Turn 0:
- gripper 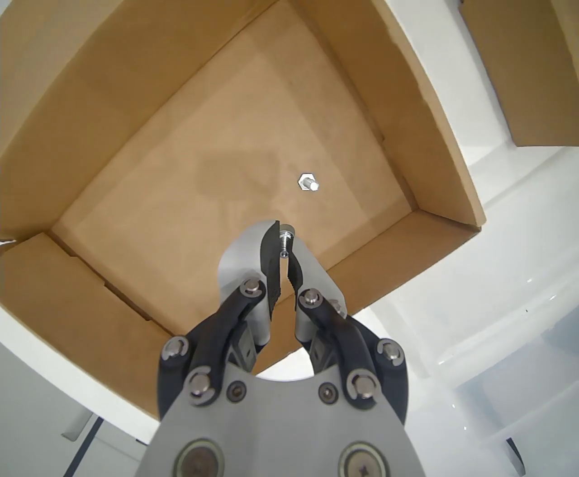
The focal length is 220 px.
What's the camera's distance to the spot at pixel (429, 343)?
The distance from the camera to the spot at pixel (429, 343) comes out to 26 cm.
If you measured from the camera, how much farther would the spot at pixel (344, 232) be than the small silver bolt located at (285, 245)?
Behind the small silver bolt located at (285, 245), at a greater camera distance, sits the spot at pixel (344, 232), by 7 cm.
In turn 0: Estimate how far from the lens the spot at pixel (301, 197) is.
The spot at pixel (301, 197) lies at roughly 19 cm from the camera.
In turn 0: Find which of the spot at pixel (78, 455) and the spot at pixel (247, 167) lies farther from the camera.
Comparing the spot at pixel (247, 167) and the spot at pixel (78, 455), the more distant object is the spot at pixel (78, 455).
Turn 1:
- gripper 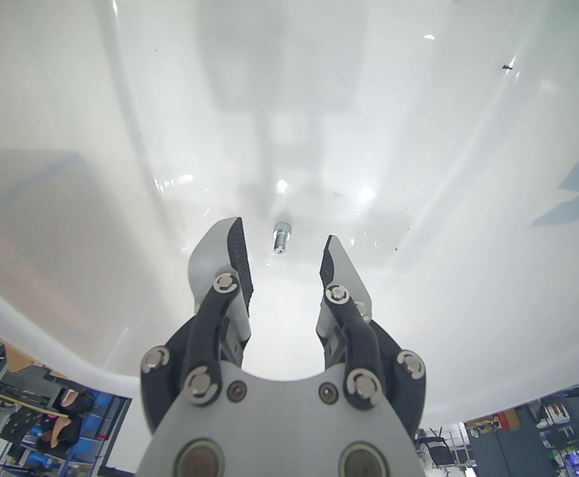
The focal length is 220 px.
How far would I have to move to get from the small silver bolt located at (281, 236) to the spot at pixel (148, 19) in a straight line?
A straight line from the small silver bolt located at (281, 236) to the spot at pixel (148, 19) would be 12 cm long.
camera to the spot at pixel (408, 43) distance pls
The distance from the camera to the spot at pixel (408, 43) is 8 cm.
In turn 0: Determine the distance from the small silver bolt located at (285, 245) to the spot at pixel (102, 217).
The spot at pixel (102, 217) lies at a distance from the small silver bolt located at (285, 245) of about 18 cm.
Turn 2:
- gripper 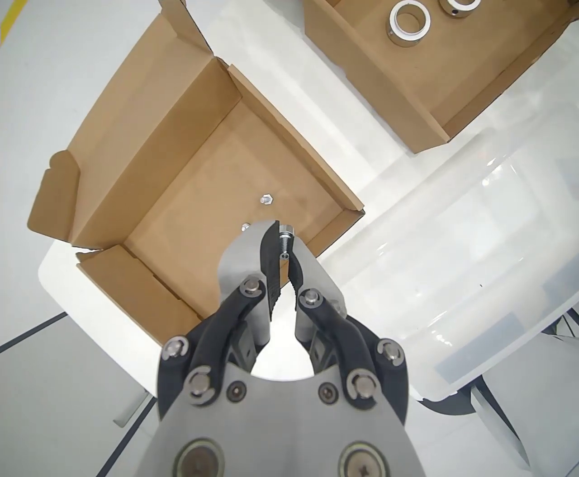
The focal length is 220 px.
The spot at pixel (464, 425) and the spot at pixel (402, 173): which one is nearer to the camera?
The nearer to the camera, of the spot at pixel (464, 425) and the spot at pixel (402, 173), is the spot at pixel (402, 173).
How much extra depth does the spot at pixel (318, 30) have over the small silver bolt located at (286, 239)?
The front-to-back separation from the small silver bolt located at (286, 239) back to the spot at pixel (318, 30) is 11 cm.
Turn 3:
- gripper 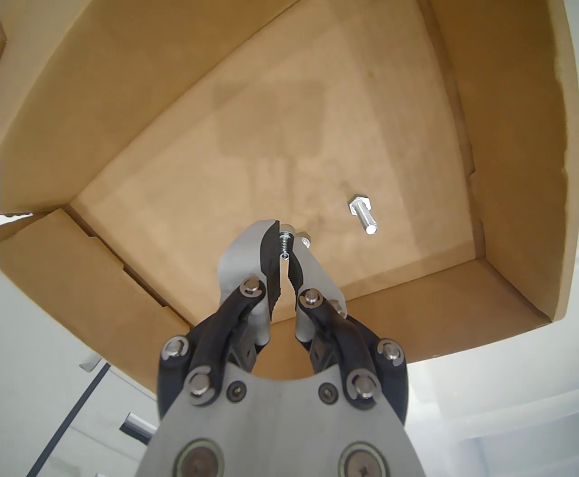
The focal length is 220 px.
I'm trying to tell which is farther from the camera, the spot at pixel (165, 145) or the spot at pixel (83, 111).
In this photo, of the spot at pixel (165, 145) and the spot at pixel (83, 111), the more distant one is the spot at pixel (165, 145).
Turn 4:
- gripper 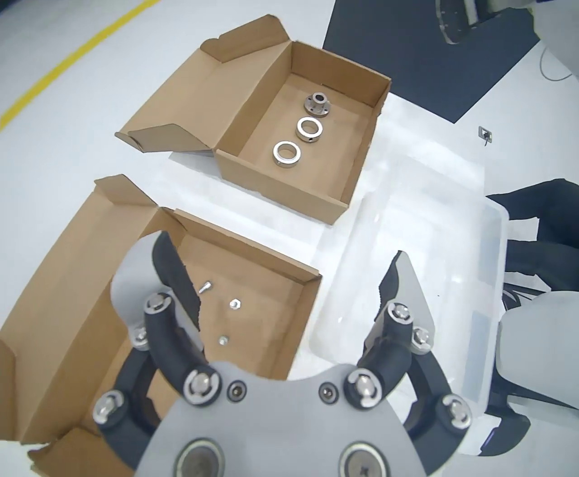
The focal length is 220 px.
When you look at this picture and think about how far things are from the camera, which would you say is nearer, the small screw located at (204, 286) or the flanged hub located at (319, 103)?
The small screw located at (204, 286) and the flanged hub located at (319, 103) differ in depth, and the closer of them is the small screw.
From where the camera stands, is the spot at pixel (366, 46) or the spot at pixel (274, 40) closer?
Measured from the camera, the closer of the spot at pixel (366, 46) and the spot at pixel (274, 40) is the spot at pixel (274, 40).
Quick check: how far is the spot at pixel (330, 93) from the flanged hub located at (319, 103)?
The direct distance between the spot at pixel (330, 93) and the flanged hub located at (319, 103) works out to 7 cm.
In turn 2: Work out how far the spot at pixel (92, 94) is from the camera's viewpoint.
The spot at pixel (92, 94) lies at roughly 40 cm from the camera.
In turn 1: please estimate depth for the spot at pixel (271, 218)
The estimated depth of the spot at pixel (271, 218) from the camera is 15 cm.
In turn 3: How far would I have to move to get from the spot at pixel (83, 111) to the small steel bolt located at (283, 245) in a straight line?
The distance separating the spot at pixel (83, 111) and the small steel bolt located at (283, 245) is roughly 13 cm.
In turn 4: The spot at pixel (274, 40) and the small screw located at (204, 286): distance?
The actual distance between the spot at pixel (274, 40) and the small screw located at (204, 286) is close to 50 cm.
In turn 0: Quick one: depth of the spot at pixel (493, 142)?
The spot at pixel (493, 142) sits 19 cm from the camera.
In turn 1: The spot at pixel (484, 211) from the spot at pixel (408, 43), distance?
Taking depth into account, the spot at pixel (484, 211) and the spot at pixel (408, 43) are 9 cm apart.
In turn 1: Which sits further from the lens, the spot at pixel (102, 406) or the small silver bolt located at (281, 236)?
Depth comparison of the small silver bolt located at (281, 236) and the spot at pixel (102, 406): the farther is the spot at pixel (102, 406).
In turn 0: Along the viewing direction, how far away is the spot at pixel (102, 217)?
Looking through the camera, the spot at pixel (102, 217) is about 19 cm away.
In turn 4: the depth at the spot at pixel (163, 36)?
The spot at pixel (163, 36) appears at a camera distance of 144 cm.
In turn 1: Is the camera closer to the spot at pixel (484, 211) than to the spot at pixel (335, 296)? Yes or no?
No
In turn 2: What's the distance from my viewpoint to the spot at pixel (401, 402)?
The photo places the spot at pixel (401, 402) at a depth of 6 cm.
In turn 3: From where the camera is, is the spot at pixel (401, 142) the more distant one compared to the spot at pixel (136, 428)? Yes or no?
No
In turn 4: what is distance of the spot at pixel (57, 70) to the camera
The camera sees the spot at pixel (57, 70) at a depth of 124 cm.
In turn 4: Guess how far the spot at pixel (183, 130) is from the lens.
The spot at pixel (183, 130) lies at roughly 30 cm from the camera.
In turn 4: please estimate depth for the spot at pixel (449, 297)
The spot at pixel (449, 297) is at a depth of 36 cm.
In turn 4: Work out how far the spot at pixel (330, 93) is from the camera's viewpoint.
The range from the camera to the spot at pixel (330, 93) is 46 cm.
